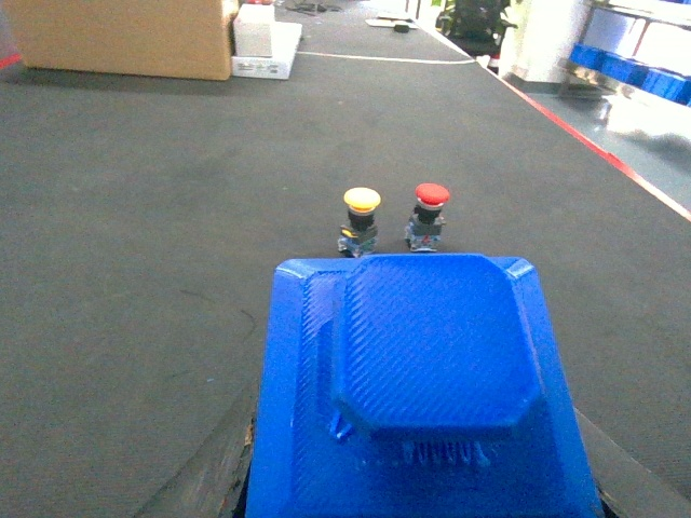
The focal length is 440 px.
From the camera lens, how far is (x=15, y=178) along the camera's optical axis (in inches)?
24.01

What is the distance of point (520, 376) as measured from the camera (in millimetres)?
61

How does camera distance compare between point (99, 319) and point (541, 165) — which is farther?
point (541, 165)

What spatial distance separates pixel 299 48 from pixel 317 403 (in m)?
1.548

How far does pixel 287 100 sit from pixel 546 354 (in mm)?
1001

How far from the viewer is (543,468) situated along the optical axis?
2.51 inches

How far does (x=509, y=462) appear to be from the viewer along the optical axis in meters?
0.065

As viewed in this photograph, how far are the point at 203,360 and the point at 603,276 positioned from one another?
1.530 ft

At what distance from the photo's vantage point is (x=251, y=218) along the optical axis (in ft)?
1.869

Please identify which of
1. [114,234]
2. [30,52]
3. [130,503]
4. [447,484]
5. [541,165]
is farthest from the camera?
[30,52]

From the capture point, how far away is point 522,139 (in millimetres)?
905

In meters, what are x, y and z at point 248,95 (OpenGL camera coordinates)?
(-0.240, 0.392, -0.977)

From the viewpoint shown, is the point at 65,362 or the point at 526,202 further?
the point at 526,202

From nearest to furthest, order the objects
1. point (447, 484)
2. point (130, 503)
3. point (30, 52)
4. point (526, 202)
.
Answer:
point (447, 484)
point (130, 503)
point (526, 202)
point (30, 52)

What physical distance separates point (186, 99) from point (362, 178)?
48.5 cm

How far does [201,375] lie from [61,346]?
5.12 inches

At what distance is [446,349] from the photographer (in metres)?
0.063

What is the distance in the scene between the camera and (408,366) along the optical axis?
2.43 inches

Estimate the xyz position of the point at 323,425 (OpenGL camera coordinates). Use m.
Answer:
(-0.005, -0.023, -0.064)

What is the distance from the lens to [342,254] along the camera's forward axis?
1.695 ft

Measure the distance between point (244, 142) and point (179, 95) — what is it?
0.961ft

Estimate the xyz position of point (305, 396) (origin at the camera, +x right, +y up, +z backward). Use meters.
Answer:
(-0.008, -0.019, -0.066)

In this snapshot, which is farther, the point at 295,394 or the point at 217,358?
the point at 217,358
